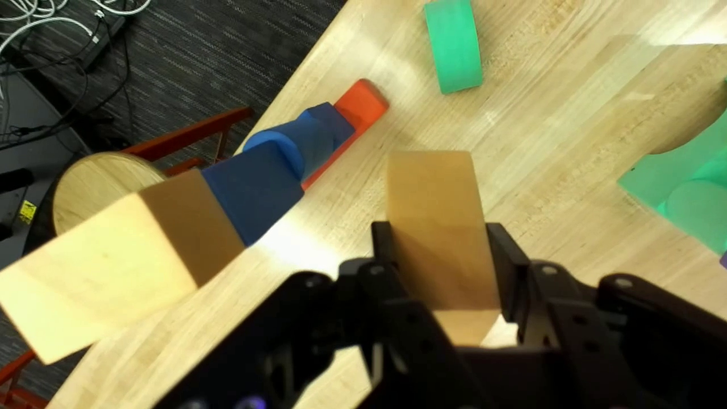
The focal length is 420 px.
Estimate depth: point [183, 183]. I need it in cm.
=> Roughly 14.5 cm from the viewpoint.
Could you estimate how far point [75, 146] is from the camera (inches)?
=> Roughly 52.4 in from the viewpoint.
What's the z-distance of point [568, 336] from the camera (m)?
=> Maybe 0.090 m.
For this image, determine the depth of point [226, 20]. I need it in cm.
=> The depth is 132.8 cm.
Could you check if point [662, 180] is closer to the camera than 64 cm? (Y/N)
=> Y
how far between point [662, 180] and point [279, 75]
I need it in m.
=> The distance is about 1.215 m.
